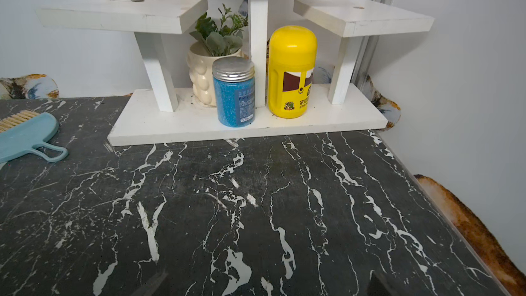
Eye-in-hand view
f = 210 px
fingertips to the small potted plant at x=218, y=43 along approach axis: 31.0 centimetres.
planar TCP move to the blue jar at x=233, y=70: Left 5.5 centimetres, up 6.5 centimetres.
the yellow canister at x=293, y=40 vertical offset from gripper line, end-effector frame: Up 10.0 centimetres.
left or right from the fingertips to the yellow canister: Right.
